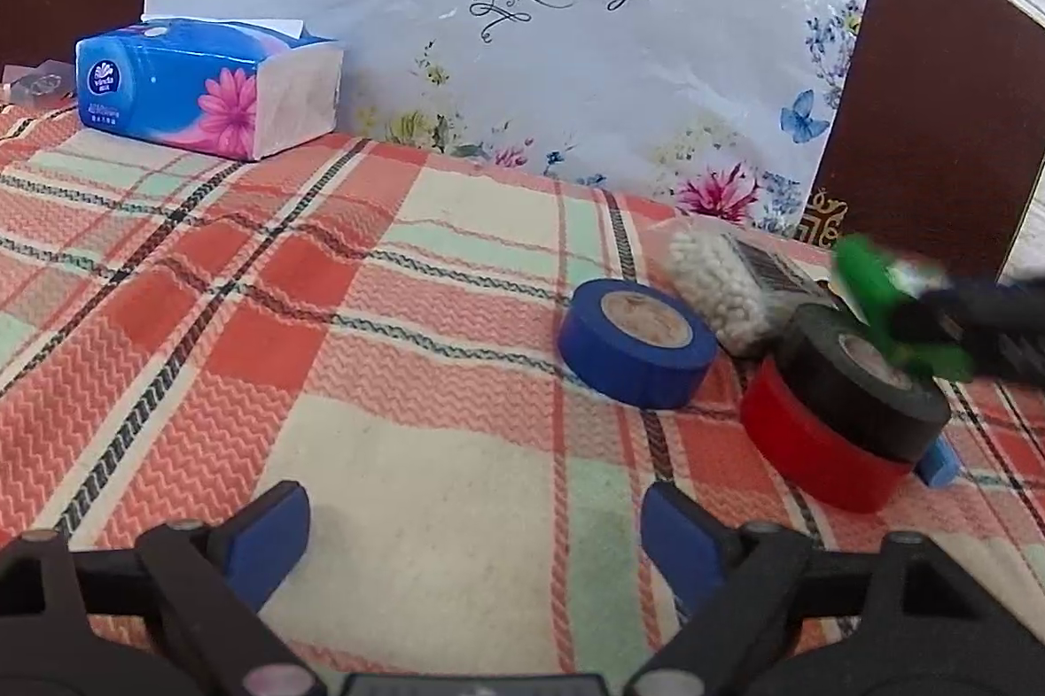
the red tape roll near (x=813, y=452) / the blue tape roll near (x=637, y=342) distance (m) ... 0.071
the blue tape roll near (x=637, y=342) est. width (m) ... 0.053
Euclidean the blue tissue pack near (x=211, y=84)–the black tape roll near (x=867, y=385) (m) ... 0.320
